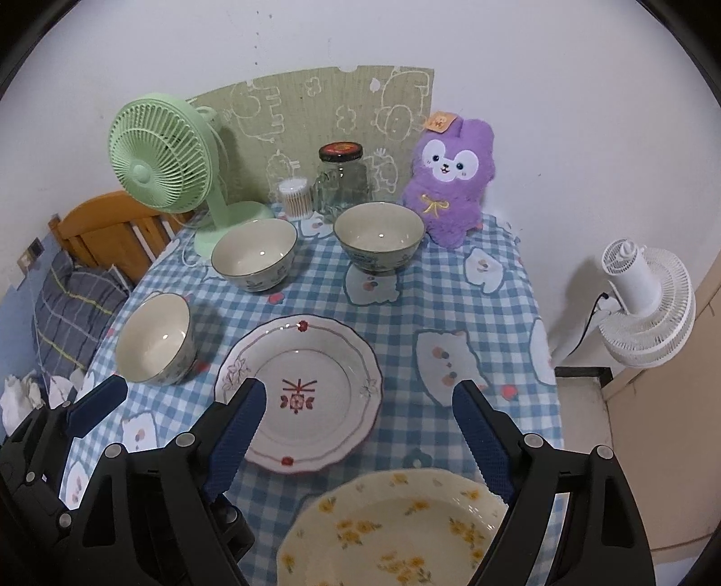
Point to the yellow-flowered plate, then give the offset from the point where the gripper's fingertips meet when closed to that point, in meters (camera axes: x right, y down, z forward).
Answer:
(397, 532), offset (0.033, 0.158, 0.053)

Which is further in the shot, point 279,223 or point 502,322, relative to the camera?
point 279,223

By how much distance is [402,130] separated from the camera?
1.340 feet

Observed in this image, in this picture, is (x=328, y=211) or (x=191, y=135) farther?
(x=328, y=211)

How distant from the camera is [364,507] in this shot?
18.3 cm

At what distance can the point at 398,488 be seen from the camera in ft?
0.622

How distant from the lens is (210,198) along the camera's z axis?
42.6 centimetres

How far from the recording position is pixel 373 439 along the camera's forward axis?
257 mm

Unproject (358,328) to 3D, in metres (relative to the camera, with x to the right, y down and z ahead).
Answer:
(0.001, 0.024, 0.344)

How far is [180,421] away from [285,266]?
0.241 meters

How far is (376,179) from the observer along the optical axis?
1.610 ft

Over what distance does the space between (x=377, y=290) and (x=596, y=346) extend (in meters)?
1.016

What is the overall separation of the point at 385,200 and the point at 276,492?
518 millimetres

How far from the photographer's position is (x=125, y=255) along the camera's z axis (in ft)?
2.343

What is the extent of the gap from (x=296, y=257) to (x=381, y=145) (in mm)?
253

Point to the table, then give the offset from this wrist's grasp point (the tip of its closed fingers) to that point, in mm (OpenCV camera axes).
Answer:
(509, 289), offset (221, -66, 234)

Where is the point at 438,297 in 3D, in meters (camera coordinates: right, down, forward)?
(0.110, -0.016, 0.369)

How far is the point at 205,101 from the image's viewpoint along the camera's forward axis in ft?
1.212

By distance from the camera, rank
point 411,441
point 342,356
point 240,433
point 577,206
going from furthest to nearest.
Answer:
point 577,206
point 342,356
point 411,441
point 240,433
